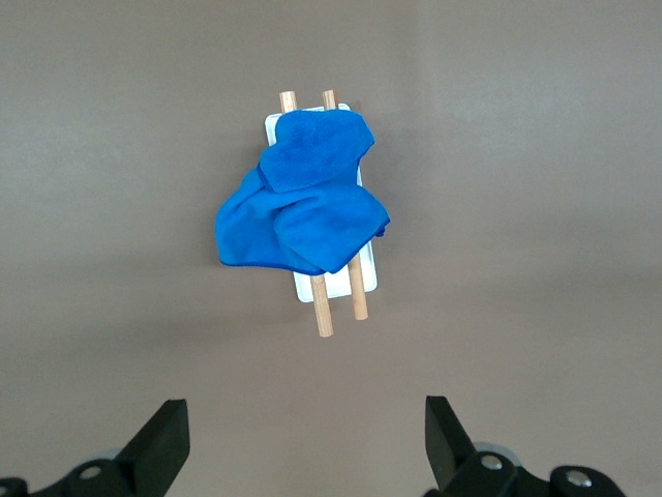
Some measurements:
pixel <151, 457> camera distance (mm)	120
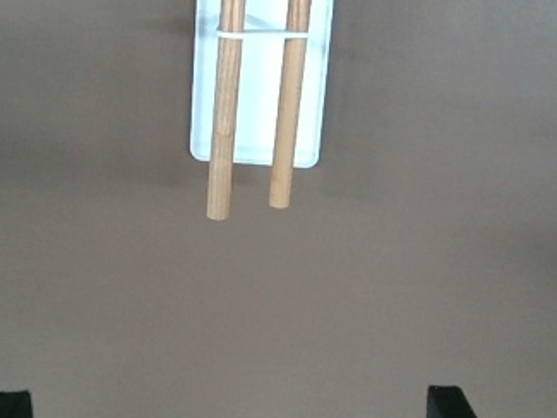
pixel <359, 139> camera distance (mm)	547
